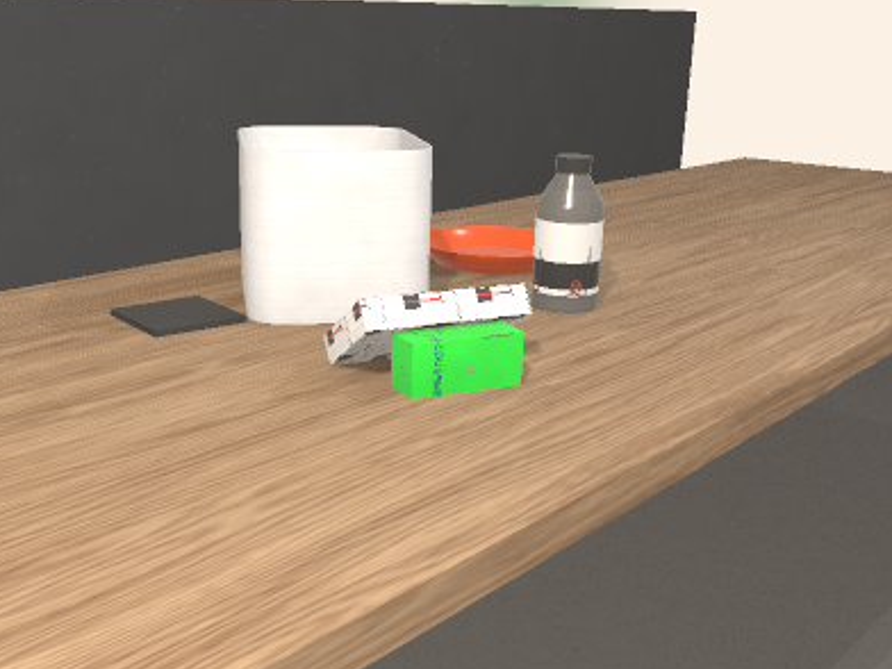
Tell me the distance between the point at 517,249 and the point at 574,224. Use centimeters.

26.9 cm

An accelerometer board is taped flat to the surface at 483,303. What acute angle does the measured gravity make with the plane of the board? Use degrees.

33 degrees

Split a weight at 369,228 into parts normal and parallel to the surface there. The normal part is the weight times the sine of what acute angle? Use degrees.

0 degrees

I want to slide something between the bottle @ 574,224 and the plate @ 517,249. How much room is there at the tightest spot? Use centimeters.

7.2 cm

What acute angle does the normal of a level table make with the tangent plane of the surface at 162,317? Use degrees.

89 degrees

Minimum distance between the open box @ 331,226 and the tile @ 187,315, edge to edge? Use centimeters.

0.8 cm

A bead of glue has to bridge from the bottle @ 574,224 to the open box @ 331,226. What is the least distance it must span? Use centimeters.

9.4 cm

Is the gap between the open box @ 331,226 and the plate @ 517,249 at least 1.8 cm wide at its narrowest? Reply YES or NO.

YES

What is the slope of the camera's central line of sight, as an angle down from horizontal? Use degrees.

16 degrees

